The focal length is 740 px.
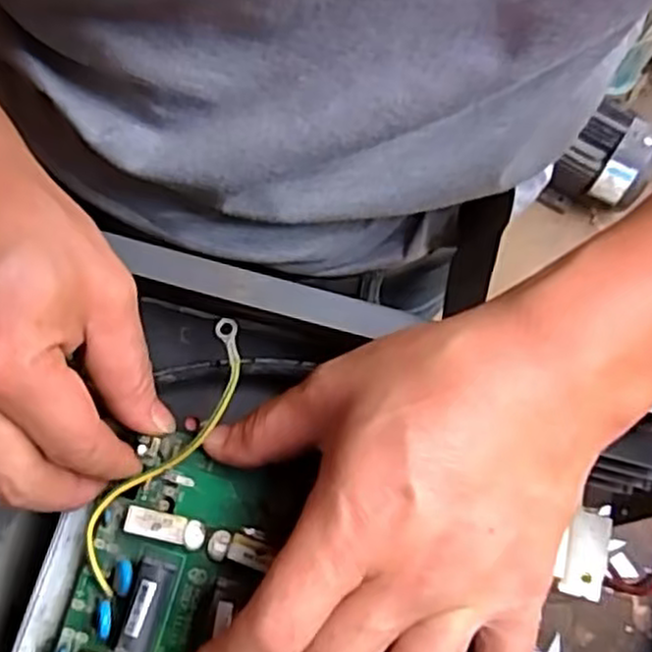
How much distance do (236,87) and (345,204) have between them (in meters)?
0.073

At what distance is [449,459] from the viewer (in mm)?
214

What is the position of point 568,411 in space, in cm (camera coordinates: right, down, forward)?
(6.9, 2.6, 22.5)

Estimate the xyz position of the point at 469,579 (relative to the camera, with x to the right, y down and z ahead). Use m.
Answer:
(0.040, 0.074, 0.216)

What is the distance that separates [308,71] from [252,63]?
24 millimetres

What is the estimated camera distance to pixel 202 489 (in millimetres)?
274

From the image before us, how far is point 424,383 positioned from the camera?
0.224 meters

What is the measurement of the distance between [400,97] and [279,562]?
0.166 m

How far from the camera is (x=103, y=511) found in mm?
263

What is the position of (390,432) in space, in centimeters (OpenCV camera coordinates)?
(1.7, 3.2, 21.7)

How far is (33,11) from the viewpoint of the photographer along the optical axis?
0.298 m

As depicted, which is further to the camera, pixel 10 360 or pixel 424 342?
pixel 424 342

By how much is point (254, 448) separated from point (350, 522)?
0.205 feet

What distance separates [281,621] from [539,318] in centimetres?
11.4

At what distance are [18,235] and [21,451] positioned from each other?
6.9cm

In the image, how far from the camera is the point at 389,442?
0.215m

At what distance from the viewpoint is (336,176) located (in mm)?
344

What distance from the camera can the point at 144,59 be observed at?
1.004ft

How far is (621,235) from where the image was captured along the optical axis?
23.2cm
